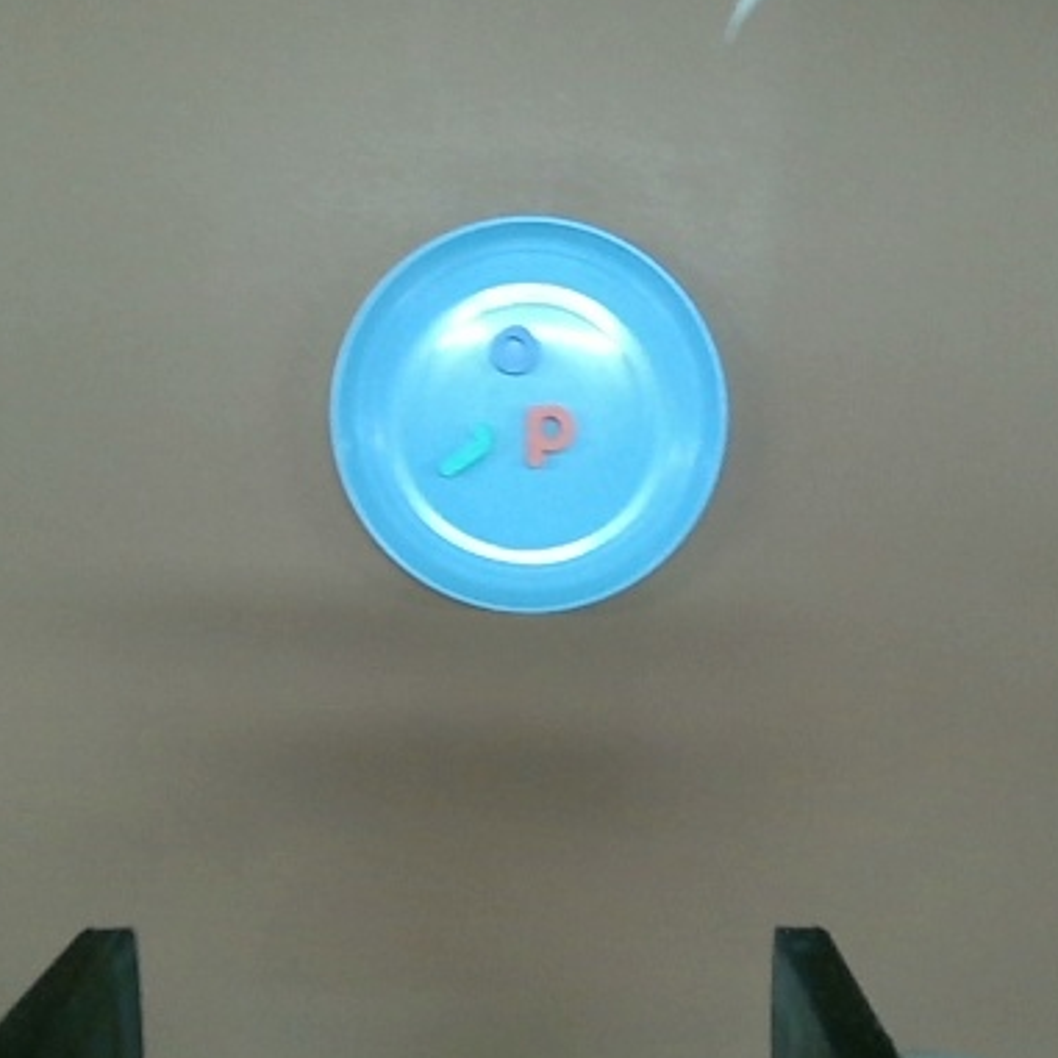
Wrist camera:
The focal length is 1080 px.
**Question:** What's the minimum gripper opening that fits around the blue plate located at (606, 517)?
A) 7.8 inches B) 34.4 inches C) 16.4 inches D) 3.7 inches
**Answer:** A)

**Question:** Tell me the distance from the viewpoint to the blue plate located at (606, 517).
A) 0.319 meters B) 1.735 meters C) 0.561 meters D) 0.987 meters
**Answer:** C)

